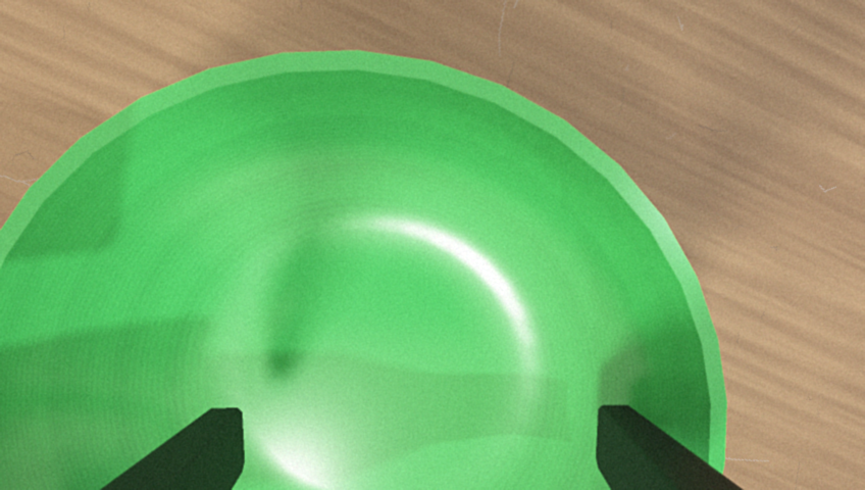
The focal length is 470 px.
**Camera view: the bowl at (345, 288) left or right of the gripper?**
left

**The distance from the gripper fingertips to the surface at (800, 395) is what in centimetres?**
9.8

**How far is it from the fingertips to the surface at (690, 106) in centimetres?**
9.6

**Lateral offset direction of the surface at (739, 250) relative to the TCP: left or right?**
right

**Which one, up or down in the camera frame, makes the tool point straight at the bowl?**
up

